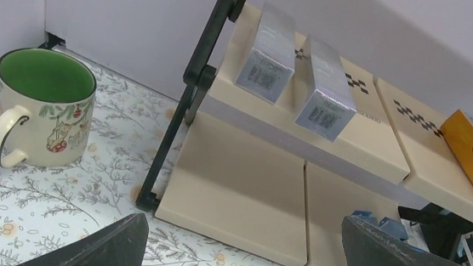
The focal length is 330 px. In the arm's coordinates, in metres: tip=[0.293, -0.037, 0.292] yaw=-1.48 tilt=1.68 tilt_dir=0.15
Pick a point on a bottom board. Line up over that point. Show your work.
Bottom board: at (235, 190)
Spot straight below the gripper: below the picture
Offset right in the picture ≈ 0.096 m
Offset up in the picture ≈ 0.274 m
Picture right, in the arm's axes = (cos(yaw), sin(yaw)) = (cos(-1.48), sin(-1.48)) = (0.091, -0.996)
Picture up, in the arm's axes = (-sin(yaw), cos(yaw)) = (0.996, 0.091)
Move = offset right × picture right + offset up × picture up = 0.096 × (0.091, -0.996) + 0.274 × (0.996, 0.091) = (0.282, -0.071) m
Target = tip + move = (0.293, -0.037) + (0.282, -0.071) = (0.575, -0.108) m
Length of the move = √(0.282² + (-0.071)²) = 0.291 m
Lined up to begin with (within 0.02 m)? 0.291 ≥ 0.02, so no
